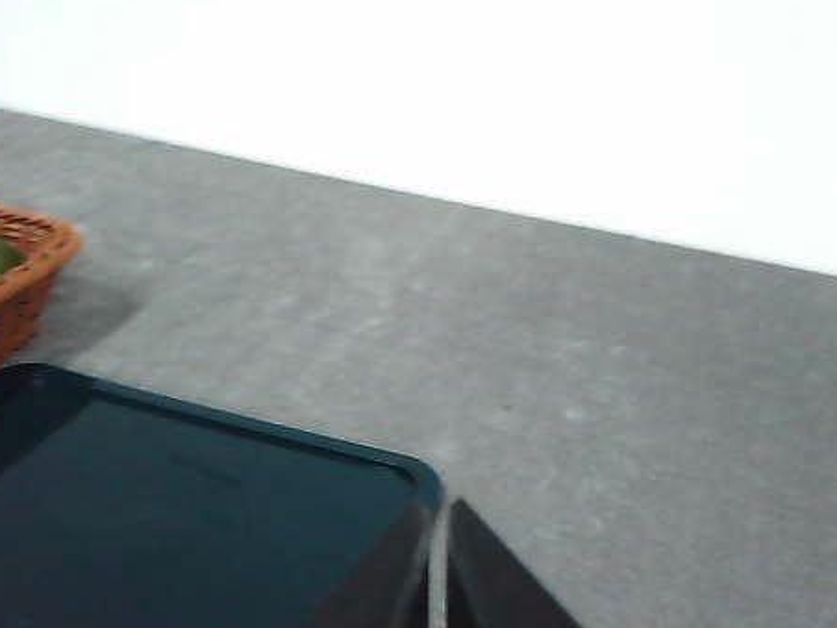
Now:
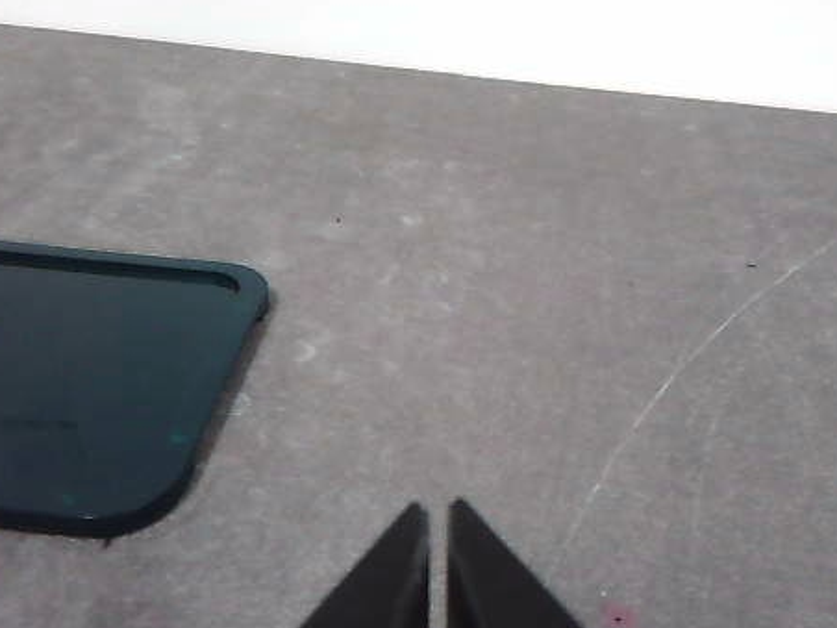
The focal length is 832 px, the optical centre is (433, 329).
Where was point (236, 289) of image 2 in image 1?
[413, 487]
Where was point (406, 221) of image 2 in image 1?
[569, 415]
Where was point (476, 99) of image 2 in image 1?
[649, 268]
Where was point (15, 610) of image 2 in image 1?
out of view
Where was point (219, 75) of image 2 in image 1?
[414, 226]
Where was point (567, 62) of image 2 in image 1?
[744, 235]
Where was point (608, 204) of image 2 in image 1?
[768, 413]
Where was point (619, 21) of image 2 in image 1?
[801, 204]
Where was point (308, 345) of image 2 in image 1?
hidden
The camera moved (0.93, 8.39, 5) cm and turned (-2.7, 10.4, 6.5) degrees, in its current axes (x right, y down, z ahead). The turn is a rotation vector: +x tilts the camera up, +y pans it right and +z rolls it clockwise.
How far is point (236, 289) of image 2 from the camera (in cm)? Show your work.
In image 1: (413, 487)
Lens distortion: small
With the camera's turn undone = (413, 487) rotated by (2.7, -10.4, -6.5) degrees = (277, 459)
Shift in y = 459 − 289 = 170 px
Pixels from centre = 459 − 329 = 130 px
Depth = (focal length × move down − pixels from centre × move ahead) ÷ shift = (832 × 8.39 − 130 × 5) ÷ 170 = (6980.48 − 650) ÷ 170 = 6330.48 ÷ 170 = 37.2 cm
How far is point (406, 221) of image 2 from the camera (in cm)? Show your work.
In image 1: (569, 415)
Lens distortion: small
With the camera's turn undone = (569, 415) rotated by (2.7, -10.4, -6.5) degrees = (423, 367)
Shift in y = 367 − 221 = 146 px
Pixels from centre = 367 − 329 = 38 px
Depth = (focal length × move down − pixels from centre × move ahead) ÷ shift = (832 × 8.39 − 38 × 5) ÷ 146 = (6980.48 − 190) ÷ 146 = 6790.48 ÷ 146 = 46.5 cm
